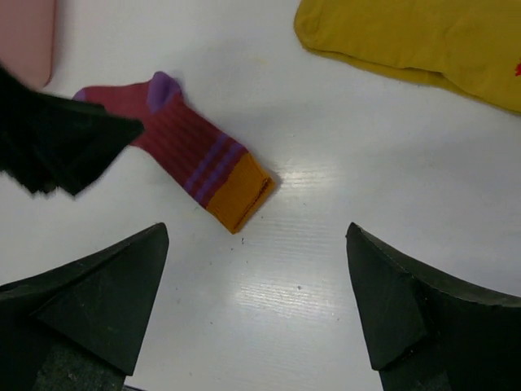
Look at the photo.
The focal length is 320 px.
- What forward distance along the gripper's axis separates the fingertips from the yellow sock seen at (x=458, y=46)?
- 172 mm.
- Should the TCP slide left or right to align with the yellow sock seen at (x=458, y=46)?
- Right.
